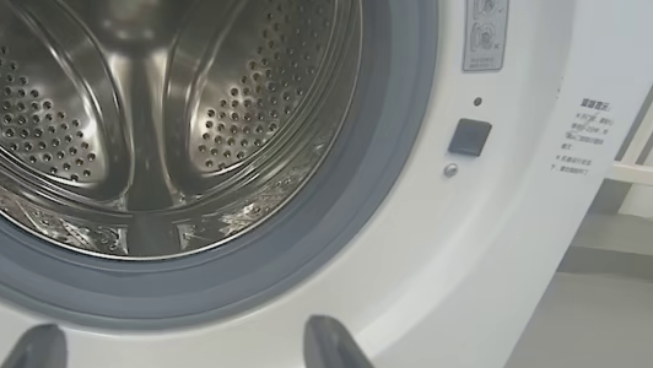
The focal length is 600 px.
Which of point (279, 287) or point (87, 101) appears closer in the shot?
point (279, 287)

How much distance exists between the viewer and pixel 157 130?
69.4 cm

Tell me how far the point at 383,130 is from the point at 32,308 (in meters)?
0.249

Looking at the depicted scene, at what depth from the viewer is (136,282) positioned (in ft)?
1.284

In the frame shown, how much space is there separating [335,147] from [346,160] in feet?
0.039

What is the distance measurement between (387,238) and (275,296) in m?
0.084

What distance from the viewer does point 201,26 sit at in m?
0.667

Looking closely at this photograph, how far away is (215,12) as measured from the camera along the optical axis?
666 mm

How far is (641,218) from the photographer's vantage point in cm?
183.8

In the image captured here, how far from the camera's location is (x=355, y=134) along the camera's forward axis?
0.398 meters

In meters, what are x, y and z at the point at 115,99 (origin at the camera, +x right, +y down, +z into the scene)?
(-0.234, -0.095, 0.665)

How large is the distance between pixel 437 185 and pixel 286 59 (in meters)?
0.351

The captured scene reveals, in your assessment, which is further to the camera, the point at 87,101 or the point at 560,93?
the point at 87,101

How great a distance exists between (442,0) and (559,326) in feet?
3.404

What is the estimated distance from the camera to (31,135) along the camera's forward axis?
0.646 m

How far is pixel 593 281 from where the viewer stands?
5.008ft

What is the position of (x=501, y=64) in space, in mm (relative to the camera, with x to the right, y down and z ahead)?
(100, -68, 396)

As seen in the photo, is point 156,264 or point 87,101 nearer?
point 156,264

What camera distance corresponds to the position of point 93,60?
64.3cm

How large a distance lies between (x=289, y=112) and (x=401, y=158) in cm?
35.9

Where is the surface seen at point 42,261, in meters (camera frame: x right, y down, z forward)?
(-0.186, 0.050, 0.371)
